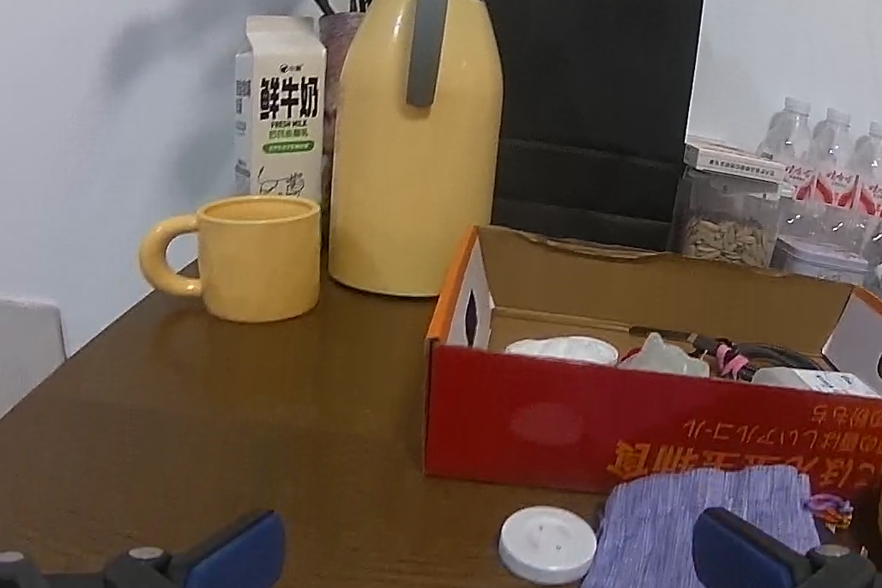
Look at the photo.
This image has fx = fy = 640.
> Considering only the image's vertical axis, to reach the purple cloth pouch @ x=674, y=555, which way does the black paper bag @ x=593, y=91 need to move?
down
> I need the red cardboard box @ x=666, y=435 at the yellow mug @ x=254, y=258. Do I move it left or right in the picture?
left
> Horizontally, relative to the yellow mug @ x=254, y=258, is the purple cloth pouch @ x=674, y=555 left or right in the picture?
right
> To put the red cardboard box @ x=666, y=435 where the yellow thermos @ x=419, y=125 is, should it go right or left in the photo?
left
> To reach the milk carton @ x=281, y=108 in this image, which way should the white round disc @ x=547, y=544 go vertically?
up
> Toward the seed jar @ x=730, y=211: must the black paper bag @ x=593, y=91 shift left or right in the frame?
right
